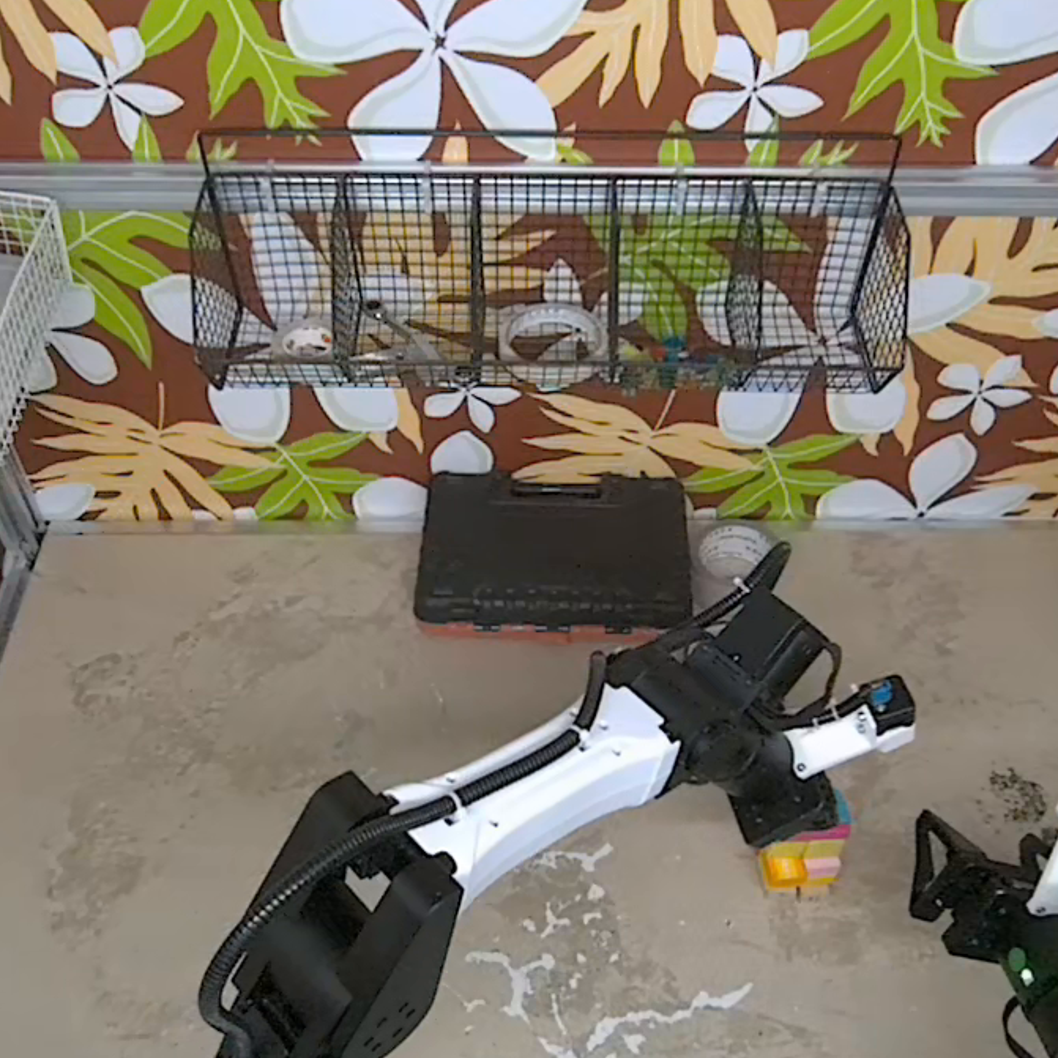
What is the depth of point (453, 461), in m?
1.21
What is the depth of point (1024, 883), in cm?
74.2
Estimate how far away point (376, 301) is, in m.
1.01
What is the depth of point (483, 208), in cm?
94.7
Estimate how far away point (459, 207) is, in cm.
94.2
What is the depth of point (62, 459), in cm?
121.2
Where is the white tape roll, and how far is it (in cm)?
(546, 331), 100.8 cm
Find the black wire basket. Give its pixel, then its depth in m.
(350, 257), 0.988 m
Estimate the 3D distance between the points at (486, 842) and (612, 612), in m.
0.54
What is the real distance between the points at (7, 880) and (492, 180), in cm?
70.6
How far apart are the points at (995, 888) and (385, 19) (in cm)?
75.0
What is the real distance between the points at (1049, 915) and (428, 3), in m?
0.77
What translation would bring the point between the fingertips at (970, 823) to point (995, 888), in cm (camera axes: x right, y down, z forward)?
-2.4, 2.6, -10.2
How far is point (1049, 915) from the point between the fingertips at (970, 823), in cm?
11.0
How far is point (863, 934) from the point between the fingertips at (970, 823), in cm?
15.5
